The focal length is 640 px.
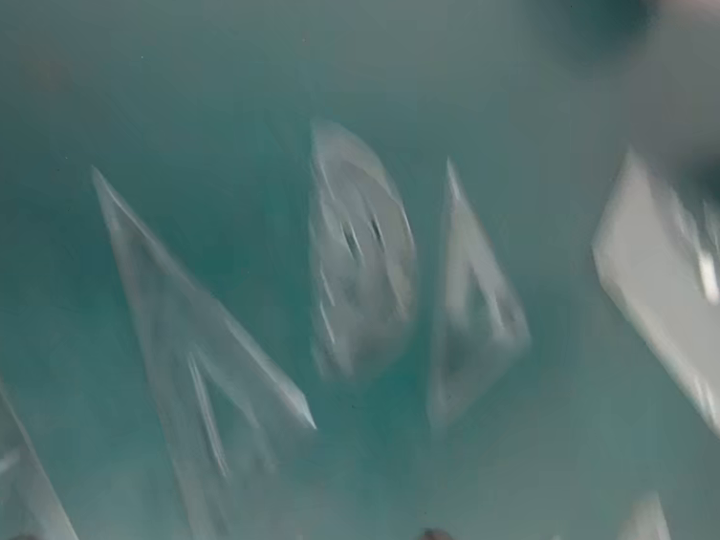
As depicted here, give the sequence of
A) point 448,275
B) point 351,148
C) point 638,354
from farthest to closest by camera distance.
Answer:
point 638,354
point 448,275
point 351,148

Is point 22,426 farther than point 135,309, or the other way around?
point 135,309

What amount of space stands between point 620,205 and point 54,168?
1.113 feet

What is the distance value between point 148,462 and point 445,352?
152mm

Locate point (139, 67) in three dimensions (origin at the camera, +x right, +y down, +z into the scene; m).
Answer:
(-0.091, -0.078, 0.247)

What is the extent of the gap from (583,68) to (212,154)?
27.6 centimetres

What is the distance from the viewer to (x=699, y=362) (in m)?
0.449

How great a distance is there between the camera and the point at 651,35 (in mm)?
496

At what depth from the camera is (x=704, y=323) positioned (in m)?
0.461

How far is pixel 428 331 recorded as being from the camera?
0.320 m

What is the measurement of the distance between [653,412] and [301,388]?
0.768 ft

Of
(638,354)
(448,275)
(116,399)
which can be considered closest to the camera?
(116,399)

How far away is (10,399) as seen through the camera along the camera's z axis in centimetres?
19.9

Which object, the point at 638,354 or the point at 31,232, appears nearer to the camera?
the point at 31,232

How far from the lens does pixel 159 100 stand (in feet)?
0.821

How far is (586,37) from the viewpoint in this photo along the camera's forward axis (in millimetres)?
447

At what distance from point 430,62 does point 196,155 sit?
0.506ft

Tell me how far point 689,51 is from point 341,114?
335 millimetres

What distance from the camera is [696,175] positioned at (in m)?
0.492

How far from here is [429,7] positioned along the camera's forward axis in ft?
1.185

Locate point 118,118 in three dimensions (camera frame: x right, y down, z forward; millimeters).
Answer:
(-96, -56, 238)

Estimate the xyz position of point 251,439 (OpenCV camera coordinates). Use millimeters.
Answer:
(-44, 61, 253)

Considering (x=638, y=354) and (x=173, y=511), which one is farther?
(x=638, y=354)
